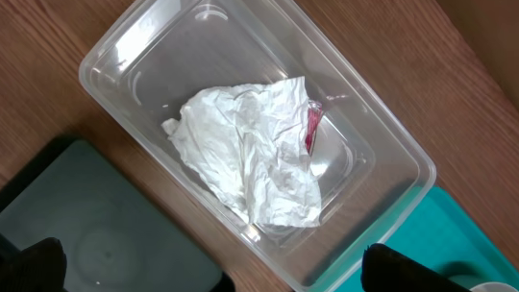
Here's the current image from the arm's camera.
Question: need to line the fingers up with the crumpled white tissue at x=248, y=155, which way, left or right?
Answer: right

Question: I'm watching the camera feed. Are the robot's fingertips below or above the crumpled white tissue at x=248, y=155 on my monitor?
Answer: below

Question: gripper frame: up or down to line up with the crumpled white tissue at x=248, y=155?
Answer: down

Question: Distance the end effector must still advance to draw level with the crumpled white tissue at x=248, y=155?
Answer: roughly 22.4 centimeters

